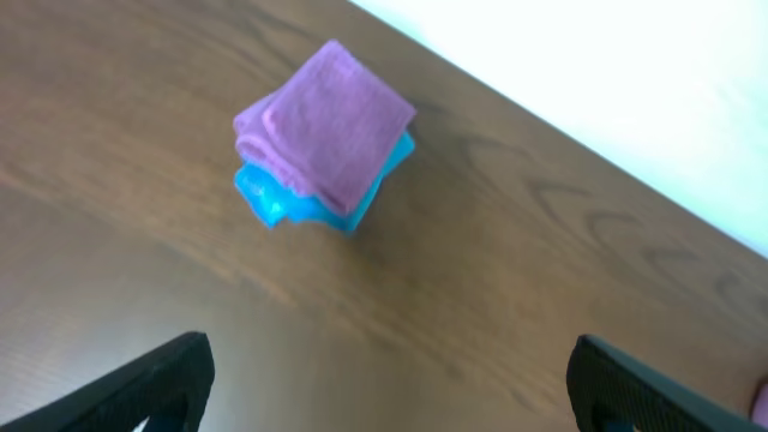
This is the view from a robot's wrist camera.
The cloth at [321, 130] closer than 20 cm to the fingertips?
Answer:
no
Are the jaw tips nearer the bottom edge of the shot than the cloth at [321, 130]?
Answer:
yes
